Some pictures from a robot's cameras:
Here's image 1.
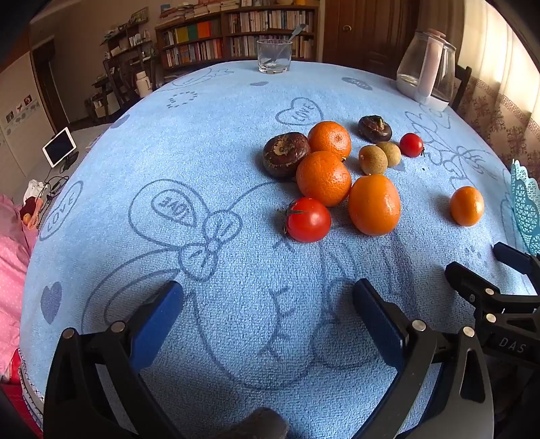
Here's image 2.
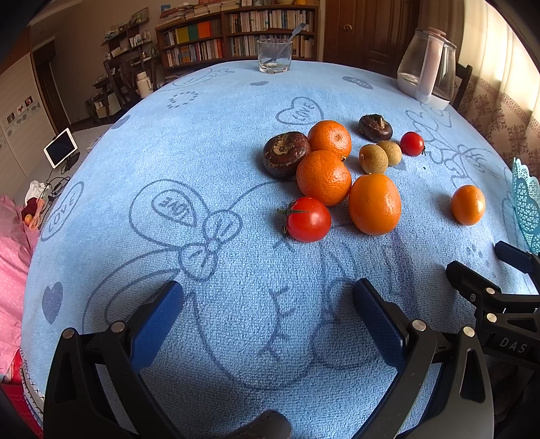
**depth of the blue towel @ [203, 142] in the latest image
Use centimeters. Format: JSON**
{"value_cm": 19.5}

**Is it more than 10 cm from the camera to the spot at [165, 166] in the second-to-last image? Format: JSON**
{"value": true}

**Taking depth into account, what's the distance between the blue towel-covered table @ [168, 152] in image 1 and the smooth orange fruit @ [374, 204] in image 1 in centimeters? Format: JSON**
{"value_cm": 19.1}

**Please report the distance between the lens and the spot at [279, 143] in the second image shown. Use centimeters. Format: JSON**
{"value_cm": 15.7}

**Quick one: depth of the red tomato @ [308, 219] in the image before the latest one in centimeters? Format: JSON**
{"value_cm": 11.7}

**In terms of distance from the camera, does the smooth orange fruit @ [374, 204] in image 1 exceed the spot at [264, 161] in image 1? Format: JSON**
{"value": false}

